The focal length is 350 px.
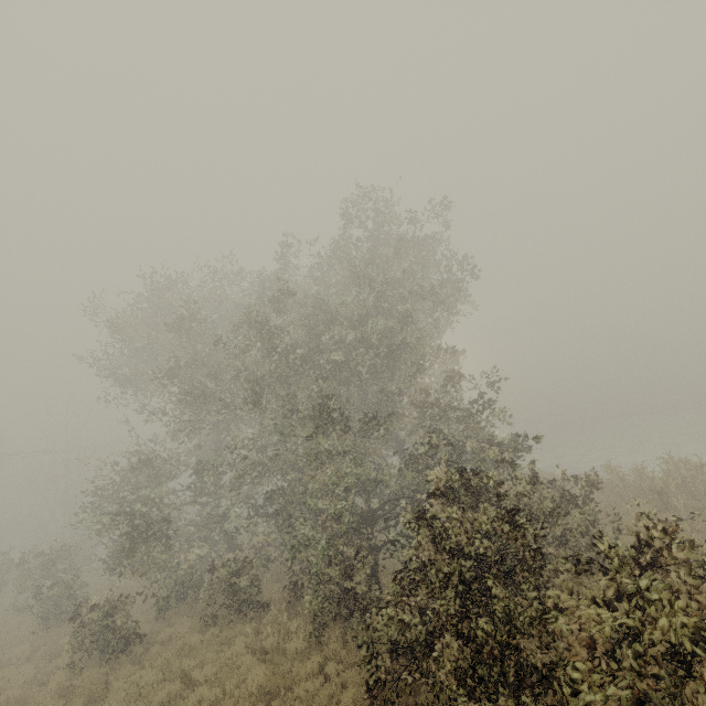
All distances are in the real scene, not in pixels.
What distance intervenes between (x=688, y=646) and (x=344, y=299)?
10810 mm

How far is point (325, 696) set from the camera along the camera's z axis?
792cm

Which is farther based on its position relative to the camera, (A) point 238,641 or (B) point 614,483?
(B) point 614,483

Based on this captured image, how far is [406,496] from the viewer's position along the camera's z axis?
1313 centimetres

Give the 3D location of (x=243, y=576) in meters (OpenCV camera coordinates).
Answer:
(-4.24, 8.63, 13.64)

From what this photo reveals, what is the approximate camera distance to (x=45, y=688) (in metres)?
11.4

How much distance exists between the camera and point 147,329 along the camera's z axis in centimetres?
1912

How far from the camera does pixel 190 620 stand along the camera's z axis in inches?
564

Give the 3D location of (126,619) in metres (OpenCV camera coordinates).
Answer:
(-8.05, 9.46, 12.53)

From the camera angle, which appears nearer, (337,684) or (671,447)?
(337,684)

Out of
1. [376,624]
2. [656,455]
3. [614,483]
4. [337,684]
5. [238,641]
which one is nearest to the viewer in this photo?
[376,624]

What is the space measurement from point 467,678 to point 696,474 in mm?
16726

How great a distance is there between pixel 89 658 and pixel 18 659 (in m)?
5.01

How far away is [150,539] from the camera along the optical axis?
13.7 meters

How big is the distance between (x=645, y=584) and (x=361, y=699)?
629cm

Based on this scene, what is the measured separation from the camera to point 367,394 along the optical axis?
53.9 ft

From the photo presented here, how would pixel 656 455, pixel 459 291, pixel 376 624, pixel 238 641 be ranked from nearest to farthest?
pixel 376 624 < pixel 238 641 < pixel 459 291 < pixel 656 455

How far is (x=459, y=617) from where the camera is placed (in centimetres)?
635

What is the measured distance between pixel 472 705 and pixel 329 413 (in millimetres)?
6168

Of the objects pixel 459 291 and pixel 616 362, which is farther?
pixel 616 362

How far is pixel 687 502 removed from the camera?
49.0ft

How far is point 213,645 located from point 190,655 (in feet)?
2.28
